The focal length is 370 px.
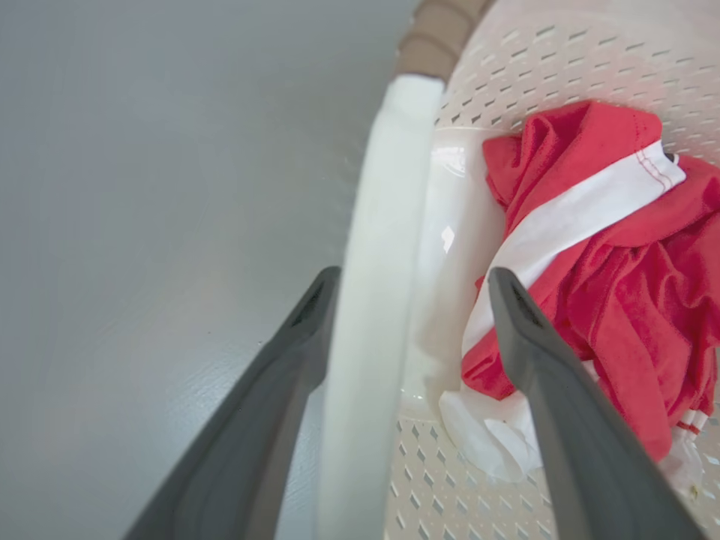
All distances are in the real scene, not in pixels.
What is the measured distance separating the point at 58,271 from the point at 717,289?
311 millimetres

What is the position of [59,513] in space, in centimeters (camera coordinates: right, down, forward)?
(-16.9, 13.7, 21.7)

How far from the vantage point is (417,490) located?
174 mm

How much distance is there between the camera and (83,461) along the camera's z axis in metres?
0.21

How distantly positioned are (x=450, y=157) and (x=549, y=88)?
0.174 ft

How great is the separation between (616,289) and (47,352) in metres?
0.28

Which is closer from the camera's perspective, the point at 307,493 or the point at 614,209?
the point at 614,209

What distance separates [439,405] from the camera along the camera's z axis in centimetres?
19.9

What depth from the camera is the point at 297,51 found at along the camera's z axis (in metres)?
0.20

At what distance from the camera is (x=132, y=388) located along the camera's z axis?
0.21 meters

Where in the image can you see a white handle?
[375, 262]

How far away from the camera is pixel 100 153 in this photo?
194 mm

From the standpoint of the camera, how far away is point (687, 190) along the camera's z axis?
0.463ft

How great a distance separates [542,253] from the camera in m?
0.14

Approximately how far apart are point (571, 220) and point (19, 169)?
26.0 centimetres

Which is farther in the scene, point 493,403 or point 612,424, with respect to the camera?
point 493,403

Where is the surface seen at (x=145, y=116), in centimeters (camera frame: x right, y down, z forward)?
(-10.9, -7.9, 19.5)
